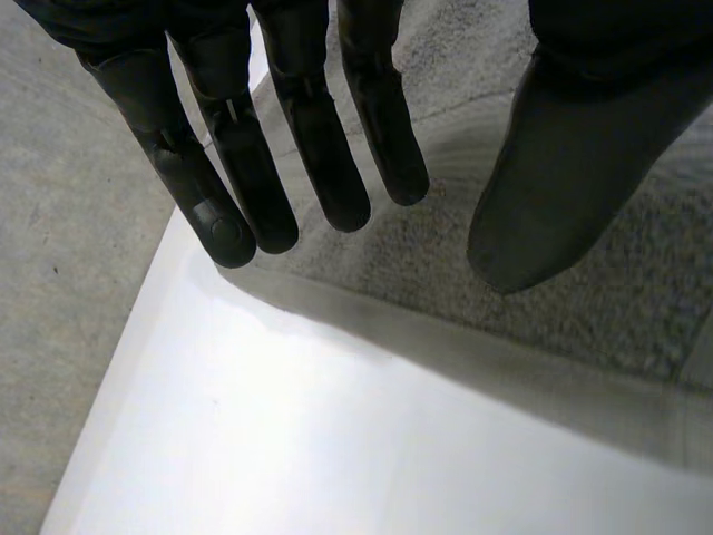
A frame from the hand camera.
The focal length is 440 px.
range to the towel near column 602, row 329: 109 mm.
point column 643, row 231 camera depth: 109 mm.
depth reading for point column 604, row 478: 98 mm.
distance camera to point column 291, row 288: 251 mm.
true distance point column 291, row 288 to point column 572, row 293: 164 mm.
